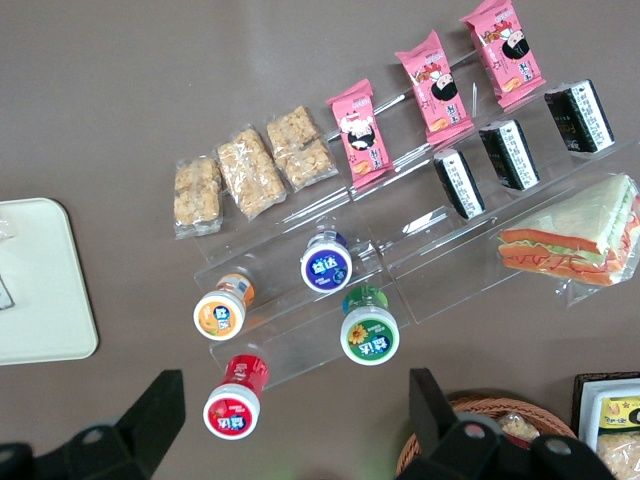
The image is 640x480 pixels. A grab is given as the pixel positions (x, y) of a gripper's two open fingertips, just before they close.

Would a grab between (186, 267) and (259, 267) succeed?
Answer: No

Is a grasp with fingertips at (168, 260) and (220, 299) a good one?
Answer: No

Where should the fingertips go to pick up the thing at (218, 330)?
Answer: [[199, 289], [251, 325]]

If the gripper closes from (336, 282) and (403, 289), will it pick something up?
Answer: No

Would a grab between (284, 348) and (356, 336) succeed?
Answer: No

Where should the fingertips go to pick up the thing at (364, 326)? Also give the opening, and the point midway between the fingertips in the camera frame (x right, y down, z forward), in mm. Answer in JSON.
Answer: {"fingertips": [[330, 330], [404, 318]], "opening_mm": 75, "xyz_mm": [43, 84, 388]}

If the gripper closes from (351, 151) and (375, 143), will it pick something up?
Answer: No

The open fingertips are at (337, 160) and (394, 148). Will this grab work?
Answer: Yes

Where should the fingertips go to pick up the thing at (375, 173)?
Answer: [[335, 145], [384, 128]]

